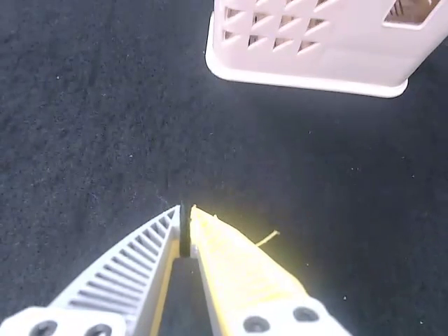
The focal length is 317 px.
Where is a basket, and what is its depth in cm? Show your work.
Pixel: (315, 49)
Edge pixels: (206, 48), (434, 48)
Size in pixels = 434 - 206 = 228 px
Physical size ≈ 14.7 cm
Distance from the camera = focal length × physical size / size in pixels = 317 × 14.7 / 228 = 20.4 cm
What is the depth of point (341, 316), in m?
0.162
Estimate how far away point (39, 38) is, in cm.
23.7
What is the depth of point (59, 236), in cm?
17.2
